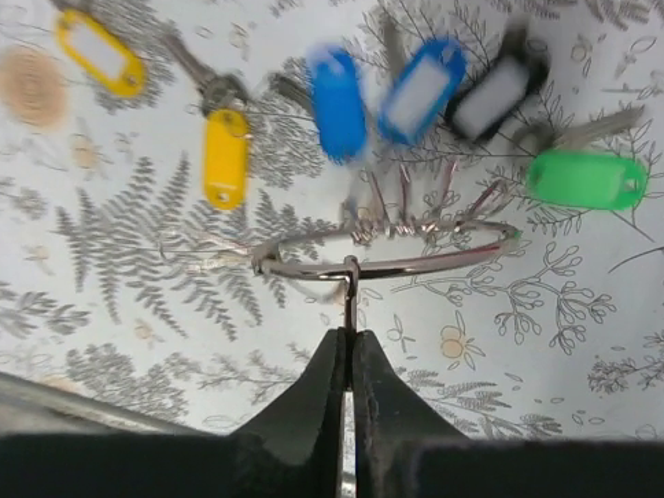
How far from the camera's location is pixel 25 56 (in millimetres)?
278

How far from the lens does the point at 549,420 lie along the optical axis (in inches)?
10.26

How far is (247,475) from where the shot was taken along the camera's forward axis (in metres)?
0.032

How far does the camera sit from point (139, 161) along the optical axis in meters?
0.279

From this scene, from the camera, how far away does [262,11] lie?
241mm

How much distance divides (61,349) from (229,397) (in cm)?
11.1

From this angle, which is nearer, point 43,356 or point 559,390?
point 559,390

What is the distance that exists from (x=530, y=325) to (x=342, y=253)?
0.316 ft

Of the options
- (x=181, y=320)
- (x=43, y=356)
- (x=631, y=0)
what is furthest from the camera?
(x=43, y=356)

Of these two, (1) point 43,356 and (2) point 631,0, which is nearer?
(2) point 631,0

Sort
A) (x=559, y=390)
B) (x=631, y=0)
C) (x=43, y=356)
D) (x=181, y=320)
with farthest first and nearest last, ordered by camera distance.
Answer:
(x=43, y=356) → (x=181, y=320) → (x=559, y=390) → (x=631, y=0)

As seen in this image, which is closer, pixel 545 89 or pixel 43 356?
pixel 545 89

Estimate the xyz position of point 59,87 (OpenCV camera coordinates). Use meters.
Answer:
(-0.137, -0.082, 0.278)

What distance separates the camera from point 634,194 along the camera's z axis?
0.723ft

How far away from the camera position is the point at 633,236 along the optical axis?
0.227 meters

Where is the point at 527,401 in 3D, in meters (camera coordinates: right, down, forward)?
(0.098, 0.076, 0.261)

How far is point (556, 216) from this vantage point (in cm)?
23.3

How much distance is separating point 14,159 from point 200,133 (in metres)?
0.114

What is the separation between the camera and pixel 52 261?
311mm

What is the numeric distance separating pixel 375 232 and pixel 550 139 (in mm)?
87

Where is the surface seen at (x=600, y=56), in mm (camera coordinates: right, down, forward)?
(107, -77, 212)

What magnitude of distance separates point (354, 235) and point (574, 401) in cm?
13.5

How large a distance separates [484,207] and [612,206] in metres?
0.053
